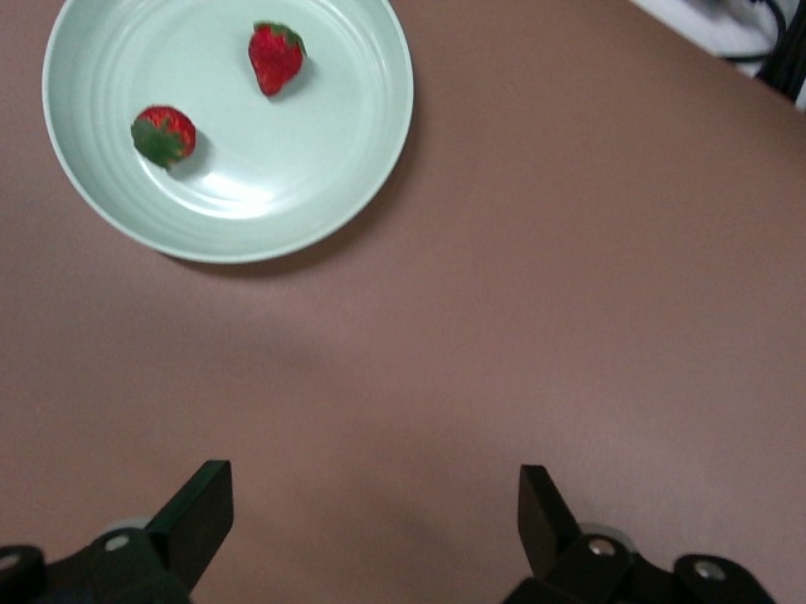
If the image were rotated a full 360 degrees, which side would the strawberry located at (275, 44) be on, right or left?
left
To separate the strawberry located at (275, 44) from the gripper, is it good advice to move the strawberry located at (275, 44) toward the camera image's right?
no
